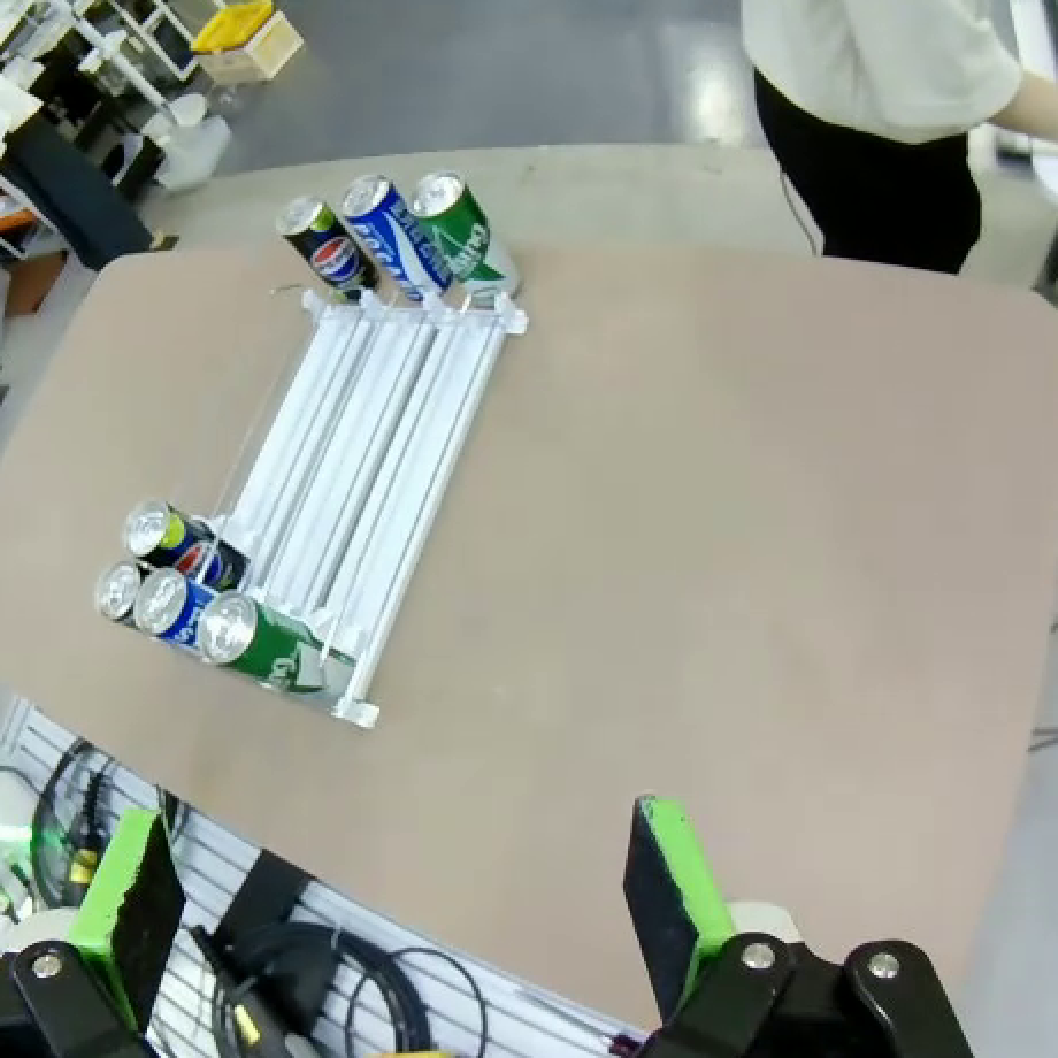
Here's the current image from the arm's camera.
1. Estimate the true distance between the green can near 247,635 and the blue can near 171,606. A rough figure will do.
79 mm.
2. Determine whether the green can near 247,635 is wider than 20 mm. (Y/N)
Y.
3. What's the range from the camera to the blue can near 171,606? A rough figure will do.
593 mm.
